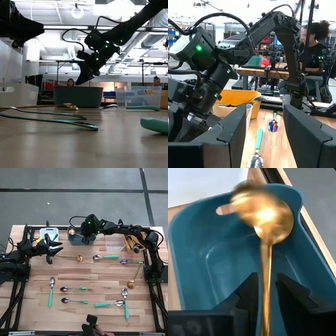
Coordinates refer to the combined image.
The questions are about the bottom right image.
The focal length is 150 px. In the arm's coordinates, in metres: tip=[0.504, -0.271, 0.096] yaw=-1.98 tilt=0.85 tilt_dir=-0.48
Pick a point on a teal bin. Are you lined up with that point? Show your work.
Teal bin: pixel (196, 261)
Where the gripper would land, going straight down: (257, 300)
Error right in the image ≈ -0.072 m
Error up in the image ≈ 0.035 m
Image right, in the arm's axes = (cos(yaw), sin(yaw)) = (cos(-1.98), sin(-1.98)) = (-0.398, -0.917)
Image up, in the arm's axes = (-sin(yaw), cos(yaw)) = (0.917, -0.398)
Move = error right × image right + error up × image up = -0.072 × (-0.398, -0.917) + 0.035 × (0.917, -0.398) = (0.061, 0.052) m
Target = tip + move = (0.504, -0.271) + (0.061, 0.052) = (0.565, -0.219) m
Length of the move = √(0.061² + 0.052²) = 0.080 m
Lined up (within 0.02 m)? 0.080 ≥ 0.02, so no
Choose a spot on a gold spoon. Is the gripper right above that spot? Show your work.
Gold spoon: pixel (263, 214)
Where the gripper would land, going straight down: (257, 300)
Error right in the image ≈ -0.002 m
Error up in the image ≈ 0.069 m
Image right, in the arm's axes = (cos(yaw), sin(yaw)) = (cos(-1.98), sin(-1.98)) = (-0.398, -0.917)
Image up, in the arm's axes = (-sin(yaw), cos(yaw)) = (0.917, -0.398)
Move = error right × image right + error up × image up = -0.002 × (-0.398, -0.917) + 0.069 × (0.917, -0.398) = (0.064, -0.026) m
Target = tip + move = (0.504, -0.271) + (0.064, -0.026) = (0.568, -0.297) m
Length of the move = √(0.064² + (-0.026)²) = 0.069 m
Lined up (within 0.02 m)? 0.069 ≥ 0.02, so no
